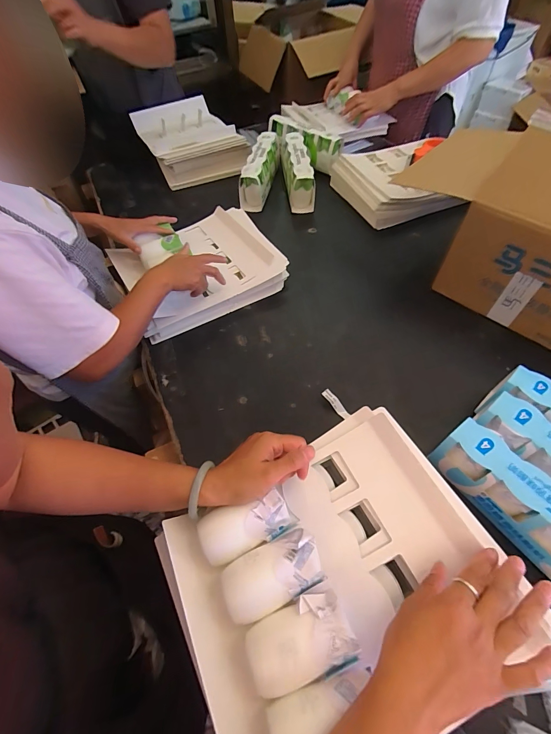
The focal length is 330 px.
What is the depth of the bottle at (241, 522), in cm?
36.7
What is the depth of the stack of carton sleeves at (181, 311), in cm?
78.0
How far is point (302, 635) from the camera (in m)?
0.28
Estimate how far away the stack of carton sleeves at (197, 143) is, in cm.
112.0
